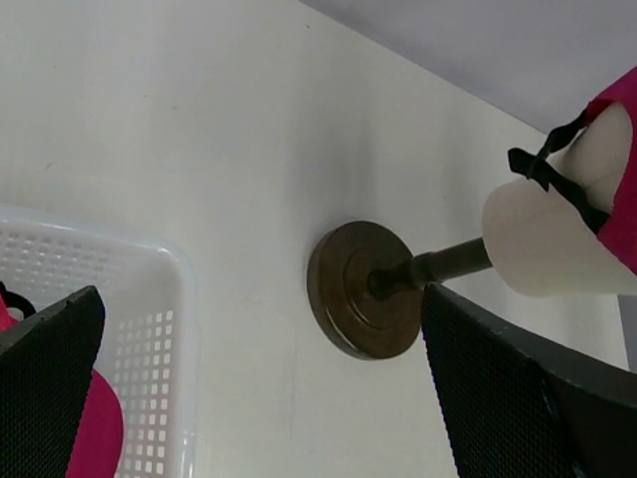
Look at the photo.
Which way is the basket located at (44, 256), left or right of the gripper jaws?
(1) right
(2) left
2
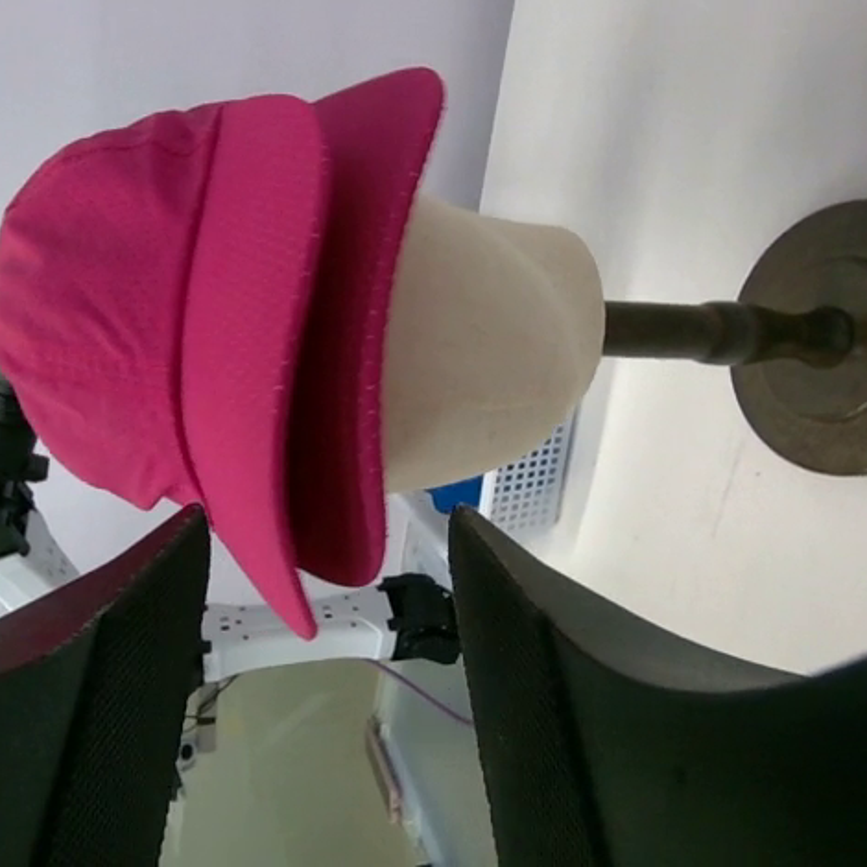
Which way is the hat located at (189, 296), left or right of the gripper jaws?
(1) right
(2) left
2
